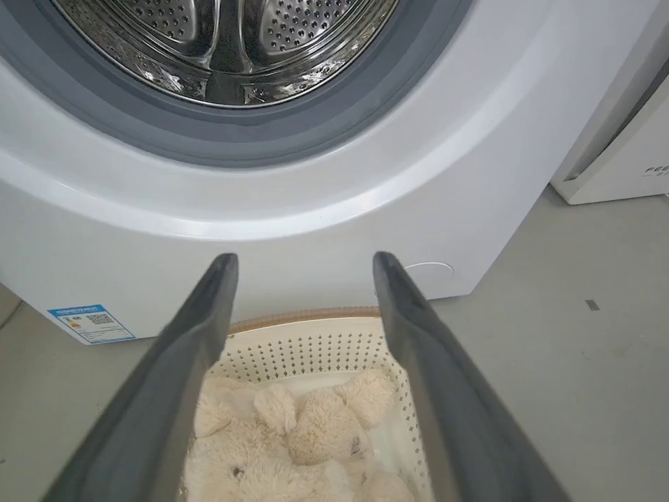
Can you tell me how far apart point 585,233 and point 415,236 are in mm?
493

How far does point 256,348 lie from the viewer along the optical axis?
41.3cm

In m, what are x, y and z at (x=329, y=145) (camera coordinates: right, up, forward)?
(-0.005, 0.095, 0.303)

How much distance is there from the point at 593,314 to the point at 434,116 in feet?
1.627

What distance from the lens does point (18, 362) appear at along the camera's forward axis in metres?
0.496

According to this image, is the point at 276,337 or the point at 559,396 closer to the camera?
the point at 276,337

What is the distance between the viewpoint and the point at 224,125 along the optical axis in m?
0.320

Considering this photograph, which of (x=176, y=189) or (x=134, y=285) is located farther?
(x=134, y=285)

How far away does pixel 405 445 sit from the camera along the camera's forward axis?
1.448 ft

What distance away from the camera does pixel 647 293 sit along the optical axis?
608 millimetres

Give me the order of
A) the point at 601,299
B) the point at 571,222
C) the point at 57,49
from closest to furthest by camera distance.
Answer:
the point at 57,49
the point at 601,299
the point at 571,222

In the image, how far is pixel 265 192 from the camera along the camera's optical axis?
1.105ft

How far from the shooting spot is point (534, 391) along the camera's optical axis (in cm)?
49.9

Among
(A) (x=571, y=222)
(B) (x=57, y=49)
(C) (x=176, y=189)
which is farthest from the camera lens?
(A) (x=571, y=222)

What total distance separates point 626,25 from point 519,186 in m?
0.159

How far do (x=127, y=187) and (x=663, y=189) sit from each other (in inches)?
38.82

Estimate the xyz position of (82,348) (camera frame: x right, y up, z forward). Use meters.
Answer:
(-0.404, -0.157, 0.513)

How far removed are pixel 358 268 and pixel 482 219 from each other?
158 mm

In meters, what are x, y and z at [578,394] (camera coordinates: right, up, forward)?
(0.351, -0.207, 0.498)

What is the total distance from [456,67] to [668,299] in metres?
0.632

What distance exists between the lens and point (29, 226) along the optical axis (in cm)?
28.7

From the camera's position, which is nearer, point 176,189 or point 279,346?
point 176,189

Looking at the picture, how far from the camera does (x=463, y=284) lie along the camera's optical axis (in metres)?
0.528
